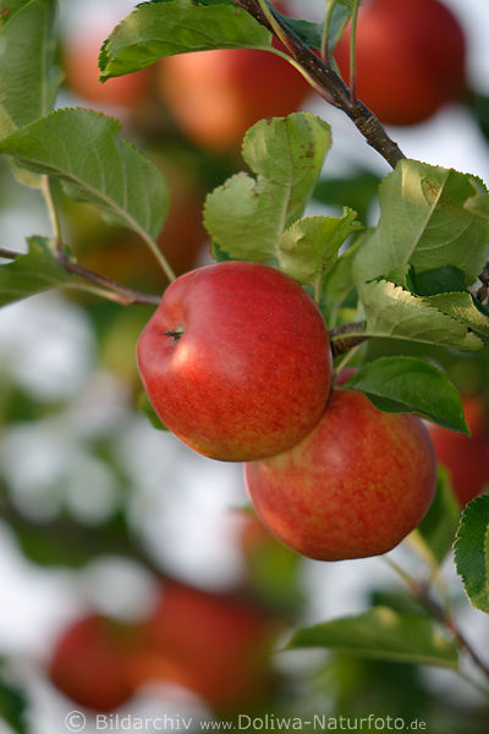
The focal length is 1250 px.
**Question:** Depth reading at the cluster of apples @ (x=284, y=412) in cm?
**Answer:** 43.8

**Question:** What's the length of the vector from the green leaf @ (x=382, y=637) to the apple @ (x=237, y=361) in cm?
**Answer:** 21.2

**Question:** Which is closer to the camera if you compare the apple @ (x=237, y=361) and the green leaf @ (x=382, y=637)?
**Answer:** apple

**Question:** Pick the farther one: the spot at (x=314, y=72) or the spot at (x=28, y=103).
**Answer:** spot at (x=28, y=103)

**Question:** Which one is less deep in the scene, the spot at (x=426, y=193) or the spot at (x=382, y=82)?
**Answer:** spot at (x=426, y=193)

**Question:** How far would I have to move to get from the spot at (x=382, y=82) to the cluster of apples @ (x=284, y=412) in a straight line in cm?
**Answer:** 39.2

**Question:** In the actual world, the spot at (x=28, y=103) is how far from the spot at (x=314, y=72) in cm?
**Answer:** 12.8

